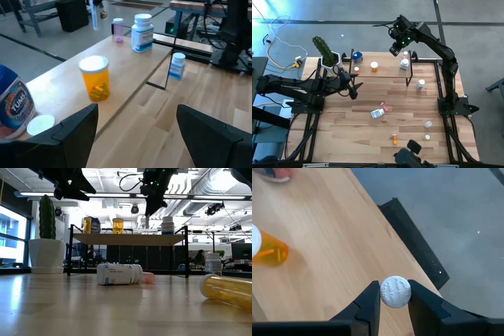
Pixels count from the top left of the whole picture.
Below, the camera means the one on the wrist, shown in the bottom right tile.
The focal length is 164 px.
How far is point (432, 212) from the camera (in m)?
1.307
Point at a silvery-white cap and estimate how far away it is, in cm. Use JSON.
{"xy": [396, 291], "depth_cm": 9.5}
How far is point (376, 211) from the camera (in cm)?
24.4
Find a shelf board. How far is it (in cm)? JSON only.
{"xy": [315, 269], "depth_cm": 22.4}
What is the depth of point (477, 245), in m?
1.276
